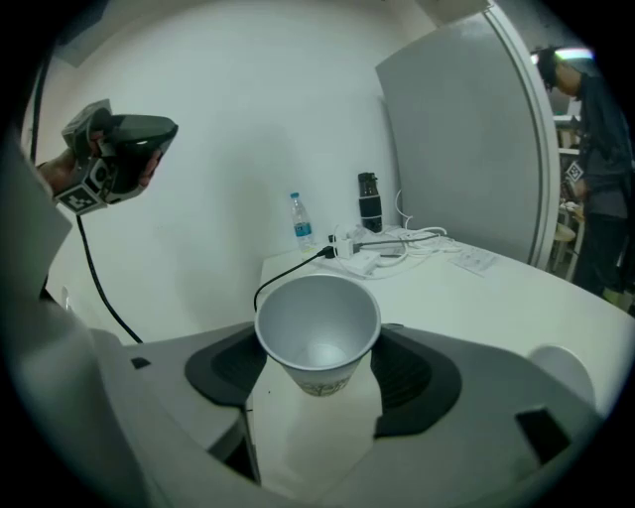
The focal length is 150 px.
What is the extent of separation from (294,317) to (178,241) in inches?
25.53

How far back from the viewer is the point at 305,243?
0.584m

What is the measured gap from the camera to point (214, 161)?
0.438 meters

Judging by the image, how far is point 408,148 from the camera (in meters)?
0.454

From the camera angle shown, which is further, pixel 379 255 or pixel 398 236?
pixel 398 236

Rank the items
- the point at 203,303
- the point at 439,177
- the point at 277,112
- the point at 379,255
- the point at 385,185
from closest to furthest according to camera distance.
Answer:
the point at 379,255
the point at 439,177
the point at 277,112
the point at 203,303
the point at 385,185

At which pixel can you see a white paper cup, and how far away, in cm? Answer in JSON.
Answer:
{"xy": [318, 333], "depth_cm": 10.3}

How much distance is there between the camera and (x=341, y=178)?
1.933ft

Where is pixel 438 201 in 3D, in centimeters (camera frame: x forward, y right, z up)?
(43.8, 43.7, 17.4)

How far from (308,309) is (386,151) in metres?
0.799

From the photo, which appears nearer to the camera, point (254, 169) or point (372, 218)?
point (254, 169)

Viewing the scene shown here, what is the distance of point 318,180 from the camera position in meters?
0.568

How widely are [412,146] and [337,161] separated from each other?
0.299 metres

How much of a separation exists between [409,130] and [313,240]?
1.891ft

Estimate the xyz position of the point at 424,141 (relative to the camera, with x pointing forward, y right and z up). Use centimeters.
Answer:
(39.1, 38.0, 38.5)

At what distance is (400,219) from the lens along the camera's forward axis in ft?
2.385

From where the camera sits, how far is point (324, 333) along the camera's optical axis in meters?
0.102

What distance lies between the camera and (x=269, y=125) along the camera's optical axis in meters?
0.457
